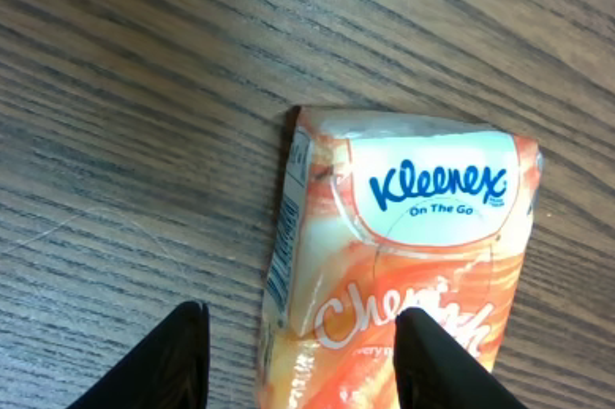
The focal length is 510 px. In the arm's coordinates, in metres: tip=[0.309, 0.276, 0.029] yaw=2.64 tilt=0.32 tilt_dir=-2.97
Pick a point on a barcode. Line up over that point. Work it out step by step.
Barcode: at (277, 285)
Where the gripper would land: (282, 276)
Offset right in the image: about -0.001 m
Offset up in the image: about -0.004 m
Image right, in the arm's axes = (cos(yaw), sin(yaw)) = (cos(2.64), sin(2.64)) = (-0.877, 0.481)
Image up, in the arm's axes = (-sin(yaw), cos(yaw)) = (-0.481, -0.877)
Move = offset right * image right + offset up * image up = -0.001 * (-0.877, 0.481) + (-0.004) * (-0.481, -0.877) = (0.003, 0.003) m
New position = tip + move = (0.309, 0.276) + (0.003, 0.003) = (0.312, 0.279) m
Distance to move = sqrt(0.003^2 + 0.003^2) = 0.004 m
Already lined up (within 0.02 m)? 0.004 < 0.02, so yes
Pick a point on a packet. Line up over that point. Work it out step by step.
Packet: at (403, 226)
Where the gripper would land: (282, 276)
Offset right in the image: about 0.024 m
Offset up in the image: about 0.014 m
Image right, in the arm's axes = (cos(yaw), sin(yaw)) = (cos(2.64), sin(2.64)) = (-0.877, 0.481)
Image up, in the arm's axes = (-sin(yaw), cos(yaw)) = (-0.481, -0.877)
Move = offset right * image right + offset up * image up = 0.024 * (-0.877, 0.481) + 0.014 * (-0.481, -0.877) = (-0.028, -0.001) m
New position = tip + move = (0.309, 0.276) + (-0.028, -0.001) = (0.281, 0.275) m
Distance to move = sqrt((-0.028)^2 + (-0.001)^2) = 0.028 m
Already lined up (within 0.02 m)? 0.028 >= 0.02, so no
